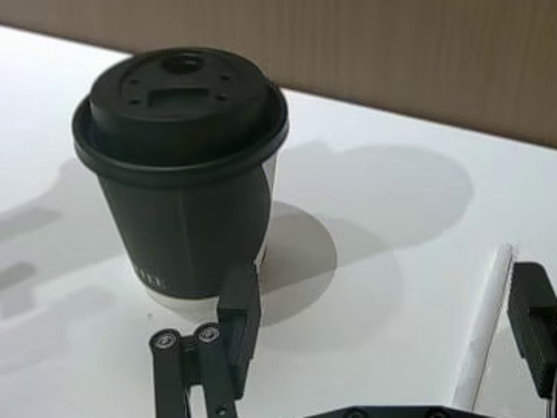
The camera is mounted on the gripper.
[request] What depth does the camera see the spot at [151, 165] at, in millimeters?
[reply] 234 mm
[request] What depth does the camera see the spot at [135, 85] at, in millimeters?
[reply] 257 mm
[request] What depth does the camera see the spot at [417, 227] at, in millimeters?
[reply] 344 mm
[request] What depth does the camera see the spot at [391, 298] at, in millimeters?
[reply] 304 mm
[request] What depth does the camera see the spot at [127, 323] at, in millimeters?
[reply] 298 mm
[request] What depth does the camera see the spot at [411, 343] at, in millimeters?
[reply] 284 mm
